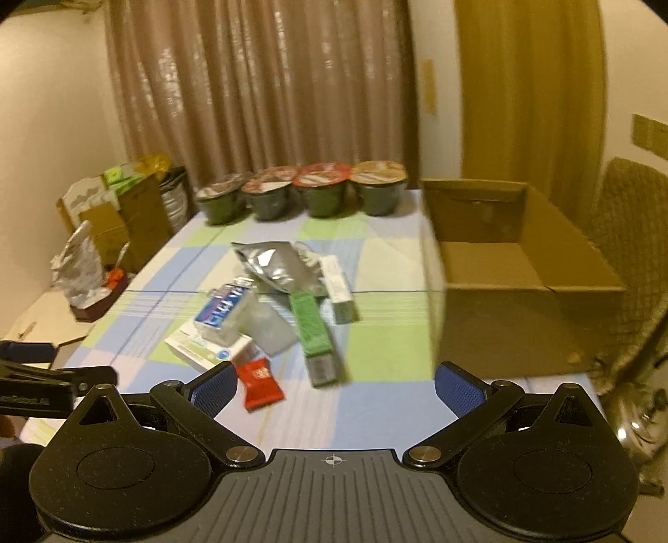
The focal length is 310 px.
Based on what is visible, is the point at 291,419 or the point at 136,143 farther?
the point at 136,143

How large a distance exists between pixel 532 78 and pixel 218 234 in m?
0.937

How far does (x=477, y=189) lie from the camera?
0.496 meters

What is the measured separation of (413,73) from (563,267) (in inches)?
55.13

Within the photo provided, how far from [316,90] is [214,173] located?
0.755 metres

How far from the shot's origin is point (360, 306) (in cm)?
45.2

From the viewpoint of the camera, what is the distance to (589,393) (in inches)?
10.28

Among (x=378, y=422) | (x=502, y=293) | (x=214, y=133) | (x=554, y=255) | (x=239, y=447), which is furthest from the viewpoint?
(x=214, y=133)

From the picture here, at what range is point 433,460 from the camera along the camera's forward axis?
0.054 meters

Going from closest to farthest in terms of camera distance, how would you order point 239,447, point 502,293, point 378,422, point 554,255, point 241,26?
point 239,447 → point 502,293 → point 378,422 → point 554,255 → point 241,26

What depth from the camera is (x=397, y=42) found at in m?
1.164

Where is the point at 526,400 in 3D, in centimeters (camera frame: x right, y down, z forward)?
(5.5, 3.1, 7.1)

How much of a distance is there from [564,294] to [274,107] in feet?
5.422

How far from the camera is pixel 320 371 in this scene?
1.084 feet

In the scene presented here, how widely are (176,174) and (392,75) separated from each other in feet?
4.240

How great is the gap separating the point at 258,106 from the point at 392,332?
1500 mm

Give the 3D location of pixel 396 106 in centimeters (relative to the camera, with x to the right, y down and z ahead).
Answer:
(33.0, -92.0, 136.7)

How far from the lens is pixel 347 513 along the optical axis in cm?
4.2

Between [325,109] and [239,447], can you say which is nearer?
[239,447]

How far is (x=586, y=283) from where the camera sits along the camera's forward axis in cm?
29.4

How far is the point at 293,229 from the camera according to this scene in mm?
687

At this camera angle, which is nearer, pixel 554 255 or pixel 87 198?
pixel 554 255

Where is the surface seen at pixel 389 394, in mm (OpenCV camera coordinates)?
(64, 115, 324)
